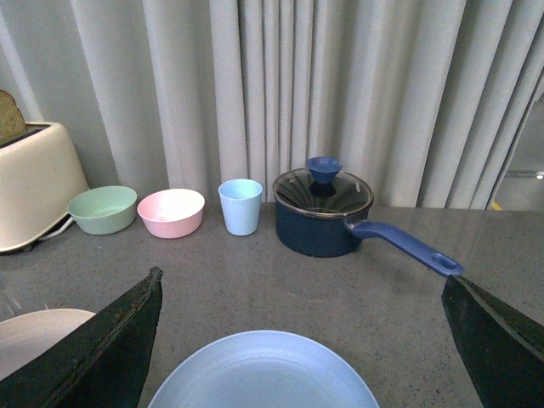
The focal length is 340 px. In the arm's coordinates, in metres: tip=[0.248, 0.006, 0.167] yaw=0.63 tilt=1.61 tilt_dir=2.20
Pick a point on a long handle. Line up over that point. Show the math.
Long handle: pixel (420, 251)
Going straight down, the gripper lands: below the image
Gap right in the image ~ 0.166 m
Gap up in the image ~ 0.256 m
Image right, in the arm's axes = (cos(yaw), sin(yaw)) = (cos(0.63), sin(0.63)) = (0.808, 0.589)
Image up, in the arm's axes = (-sin(yaw), cos(yaw)) = (-0.589, 0.808)
Move = gap right * image right + gap up * image up = 0.166 * (0.808, 0.589) + 0.256 * (-0.589, 0.808) = (-0.017, 0.305) m
Goal = tip + move = (0.248, 0.006) + (-0.017, 0.305) = (0.231, 0.311) m
Length of the move = sqrt((-0.017)**2 + 0.305**2) = 0.305 m
Lined up already (within 0.02 m)? 0.305 >= 0.02, so no
